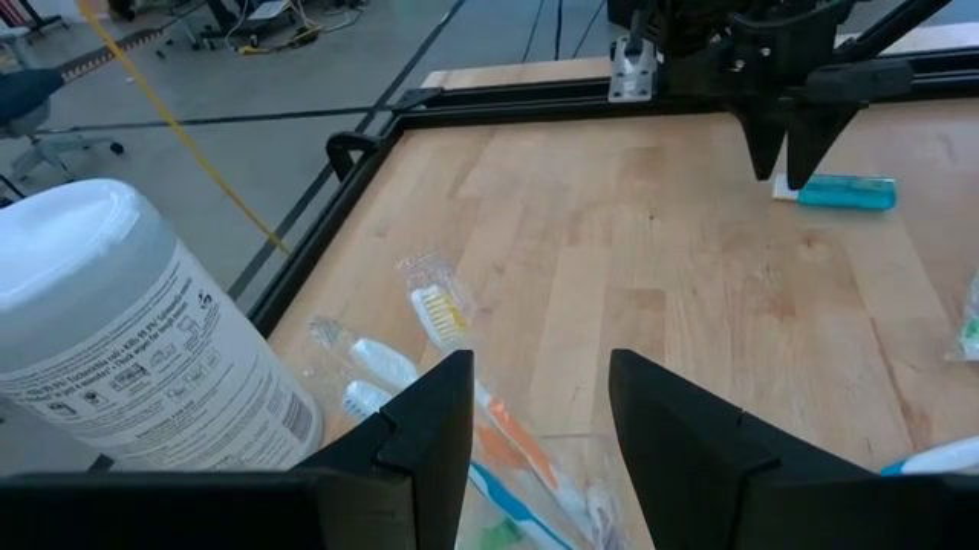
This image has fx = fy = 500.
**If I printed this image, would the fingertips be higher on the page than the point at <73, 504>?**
yes

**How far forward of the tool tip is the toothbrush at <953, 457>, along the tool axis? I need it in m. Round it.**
approximately 0.13 m

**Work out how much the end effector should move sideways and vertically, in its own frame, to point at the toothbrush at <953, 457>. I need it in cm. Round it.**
right by 25 cm; down by 13 cm

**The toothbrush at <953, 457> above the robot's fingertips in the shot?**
no

